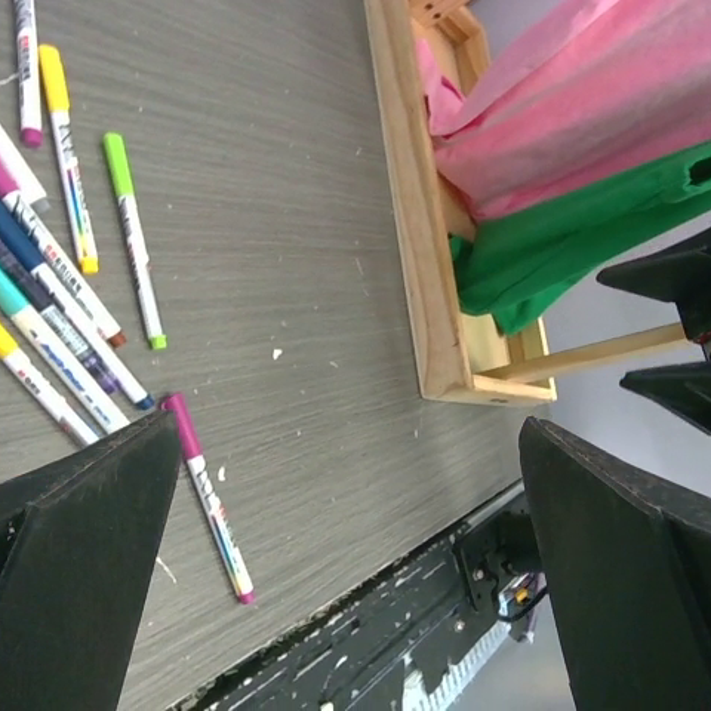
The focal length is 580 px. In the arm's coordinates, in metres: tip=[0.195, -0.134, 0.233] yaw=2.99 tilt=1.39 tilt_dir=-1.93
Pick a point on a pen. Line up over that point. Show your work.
Pen: pixel (233, 554)
Where the gripper would land: (10, 508)
Offset right in the image ≈ 0.134 m
Offset up in the image ≈ -0.012 m
Image right, in the arm's axes = (cos(yaw), sin(yaw)) = (cos(2.99), sin(2.99)) = (-0.989, 0.151)
Image up, in the arm's axes = (-sin(yaw), cos(yaw)) = (-0.151, -0.989)
Move = offset right · image right + offset up · image up = 0.134 · (-0.989, 0.151) + (-0.012) · (-0.151, -0.989) = (-0.131, 0.032) m
Goal = tip + move = (0.195, -0.134) + (-0.131, 0.032) = (0.064, -0.102) m
Length of the move = √((-0.131)² + 0.032²) = 0.135 m
Lined up to begin with (within 0.02 m)? 0.135 ≥ 0.02, so no
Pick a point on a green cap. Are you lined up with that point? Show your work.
Green cap: pixel (114, 147)
Where the gripper would land: (10, 508)
Offset right in the image ≈ 0.004 m
Offset up in the image ≈ 0.225 m
Image right, in the arm's axes = (cos(yaw), sin(yaw)) = (cos(2.99), sin(2.99)) = (-0.989, 0.151)
Image up, in the arm's axes = (-sin(yaw), cos(yaw)) = (-0.151, -0.989)
Move = offset right · image right + offset up · image up = 0.004 · (-0.989, 0.151) + 0.225 · (-0.151, -0.989) = (-0.038, -0.222) m
Goal = tip + move = (0.195, -0.134) + (-0.038, -0.222) = (0.157, -0.356) m
Length of the move = √((-0.038)² + (-0.222)²) = 0.225 m
Lined up (within 0.02 m)? 0.225 ≥ 0.02, so no
